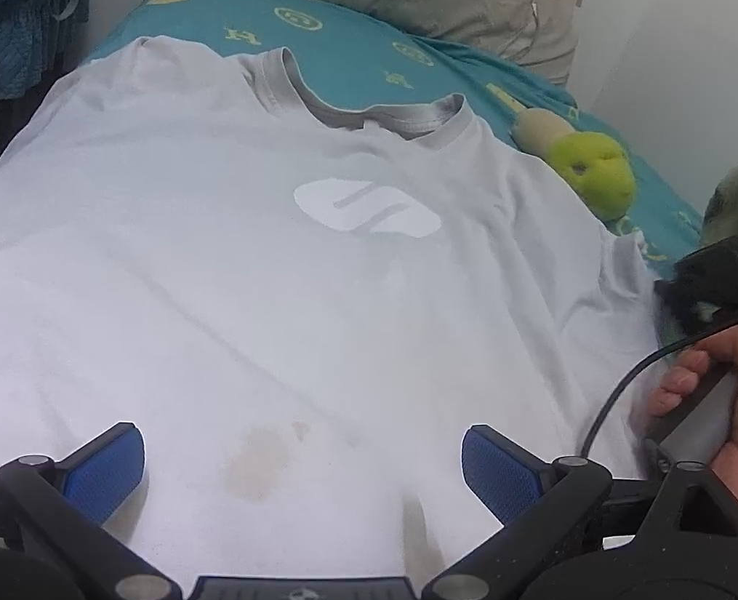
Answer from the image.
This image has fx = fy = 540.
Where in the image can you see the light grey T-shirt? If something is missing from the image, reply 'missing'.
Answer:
<190, 260>
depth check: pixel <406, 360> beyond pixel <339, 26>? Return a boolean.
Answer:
False
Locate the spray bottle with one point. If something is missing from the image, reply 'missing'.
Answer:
missing
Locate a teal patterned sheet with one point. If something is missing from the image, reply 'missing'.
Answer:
<372, 35>
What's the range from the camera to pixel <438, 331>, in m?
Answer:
0.276 metres
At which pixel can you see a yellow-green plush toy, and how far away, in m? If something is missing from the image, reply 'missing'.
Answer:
<590, 166>, 0.598 metres
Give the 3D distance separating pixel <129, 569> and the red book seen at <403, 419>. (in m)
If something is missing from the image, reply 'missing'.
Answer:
missing
